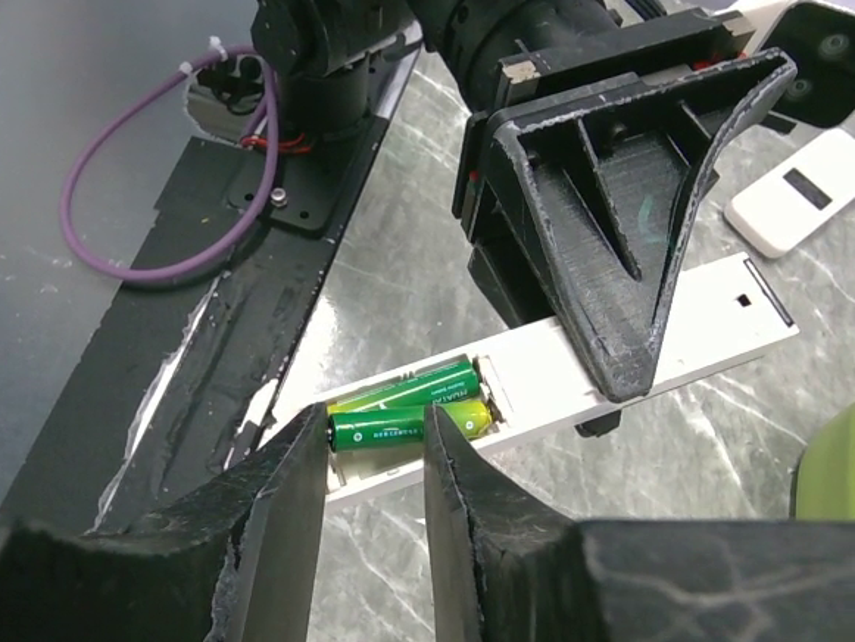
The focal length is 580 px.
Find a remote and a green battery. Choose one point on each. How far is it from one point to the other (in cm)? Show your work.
Remote: pixel (785, 206), depth ≈ 42.1 cm
Green battery: pixel (373, 427), depth ≈ 14.9 cm
Gap across the image ≈ 31.8 cm
Depth gap = 42.1 - 14.9 = 27.2 cm
Total distance = sqrt(gap across the image^2 + depth gap^2) = sqrt(31.8^2 + 27.2^2) = 41.8 cm
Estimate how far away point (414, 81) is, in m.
0.456
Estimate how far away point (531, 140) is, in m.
0.164
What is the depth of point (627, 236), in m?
0.168
